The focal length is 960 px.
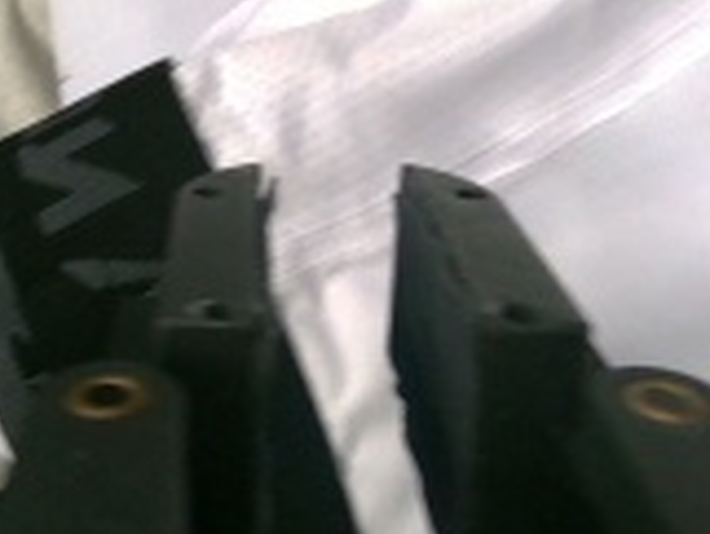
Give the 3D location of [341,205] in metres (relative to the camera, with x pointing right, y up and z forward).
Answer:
(-0.003, 0.011, 0.168)

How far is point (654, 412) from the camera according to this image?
0.228ft

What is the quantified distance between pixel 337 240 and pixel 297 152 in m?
0.017

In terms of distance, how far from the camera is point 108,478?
63mm

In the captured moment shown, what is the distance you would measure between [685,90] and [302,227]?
2.59 inches

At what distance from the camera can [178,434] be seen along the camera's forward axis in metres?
0.068

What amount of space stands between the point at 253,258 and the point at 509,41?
86mm

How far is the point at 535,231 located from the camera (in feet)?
0.526

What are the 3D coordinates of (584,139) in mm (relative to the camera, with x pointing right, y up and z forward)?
(37, 21, 160)

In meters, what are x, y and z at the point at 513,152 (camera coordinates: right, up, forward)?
(0.026, 0.019, 0.163)

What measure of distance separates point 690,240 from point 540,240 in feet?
0.072

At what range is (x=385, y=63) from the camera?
16.3 centimetres

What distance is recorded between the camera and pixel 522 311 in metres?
0.076

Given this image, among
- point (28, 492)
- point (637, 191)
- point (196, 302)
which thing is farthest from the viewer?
point (637, 191)

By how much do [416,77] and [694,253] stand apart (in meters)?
0.051

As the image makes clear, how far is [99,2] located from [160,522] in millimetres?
180

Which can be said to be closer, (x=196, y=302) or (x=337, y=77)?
(x=196, y=302)

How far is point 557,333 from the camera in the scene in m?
0.073

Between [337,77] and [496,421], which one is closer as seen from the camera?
[496,421]

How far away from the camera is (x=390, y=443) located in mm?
161

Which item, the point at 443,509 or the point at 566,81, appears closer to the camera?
the point at 443,509

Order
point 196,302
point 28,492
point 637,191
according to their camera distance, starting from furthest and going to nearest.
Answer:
point 637,191
point 196,302
point 28,492

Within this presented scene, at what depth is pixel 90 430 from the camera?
6.8 centimetres
